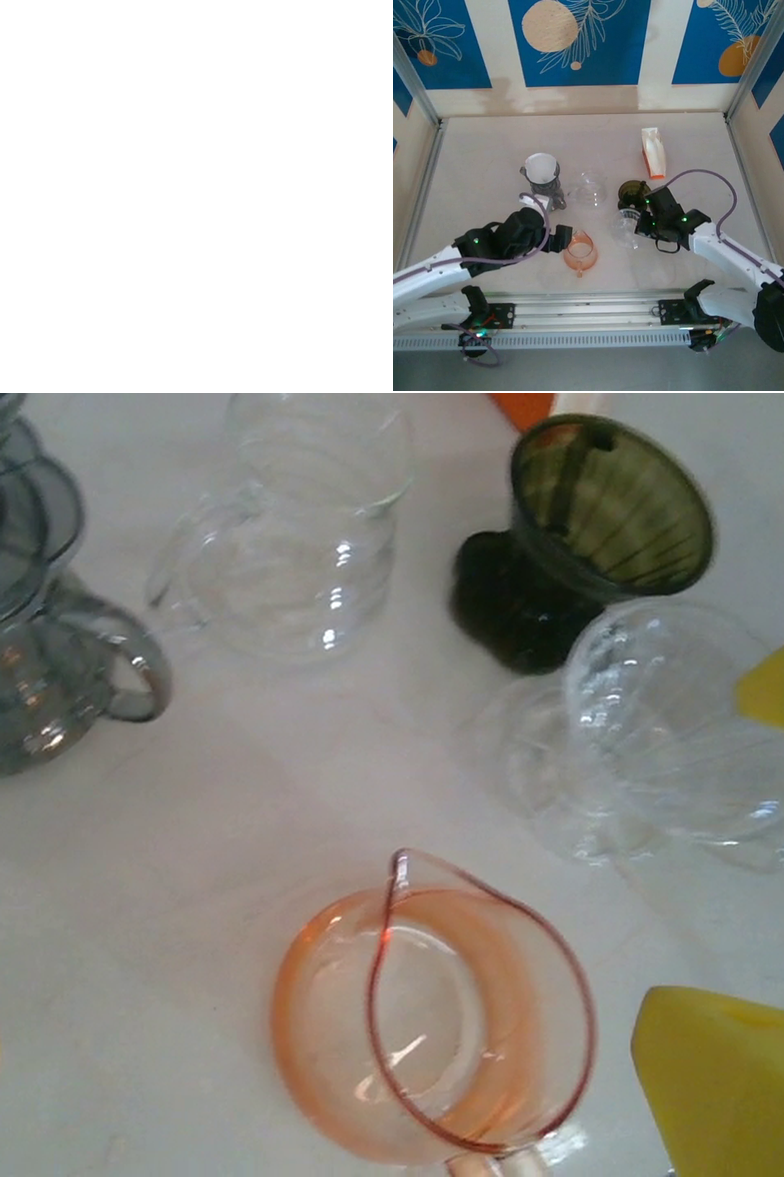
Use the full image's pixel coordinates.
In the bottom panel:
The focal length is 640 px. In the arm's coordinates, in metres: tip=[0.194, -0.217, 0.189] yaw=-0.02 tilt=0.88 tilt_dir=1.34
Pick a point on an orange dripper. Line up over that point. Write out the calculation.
Orange dripper: pixel (433, 1030)
Where the gripper would land: (206, 1048)
Offset right in the picture ≈ 0.096 m
Offset up in the picture ≈ 0.006 m
Picture right, in the arm's axes = (cos(yaw), sin(yaw)) = (cos(-0.02), sin(-0.02)) = (1.000, -0.020)
Picture up, in the arm's axes = (-sin(yaw), cos(yaw)) = (0.020, 1.000)
Move = offset right × picture right + offset up × picture up = 0.096 × (1.000, -0.020) + 0.006 × (0.020, 1.000) = (0.096, 0.004) m
Goal = tip + move = (0.194, -0.217) + (0.096, 0.004) = (0.290, -0.213) m
Length of the move = √(0.096² + 0.004²) = 0.096 m
Lined up to begin with (within 0.02 m)? 0.096 ≥ 0.02, so no
